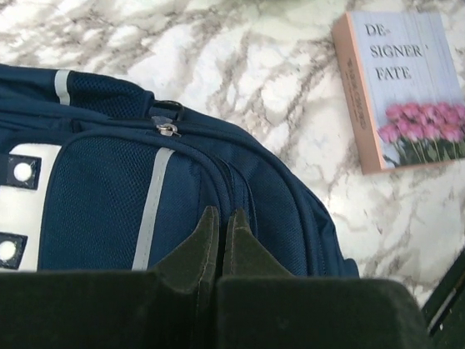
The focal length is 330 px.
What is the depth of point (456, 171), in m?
0.479
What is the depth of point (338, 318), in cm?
3.1
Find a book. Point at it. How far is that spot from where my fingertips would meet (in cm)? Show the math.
Where the fingertips would meet: at (227, 213), depth: about 14.9 cm
Book: at (410, 85), depth: about 43.4 cm
Ahead = object depth - fingertip depth = 43.4 - 14.9 = 28.5 cm
Right of the fingertips: about 23.3 cm
Down from the fingertips: about -13.5 cm
Distance = sqrt(ahead^2 + right^2 + down^2) = sqrt(28.5^2 + 23.3^2 + (-13.5)^2) = 39.2 cm
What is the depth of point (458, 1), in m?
0.553
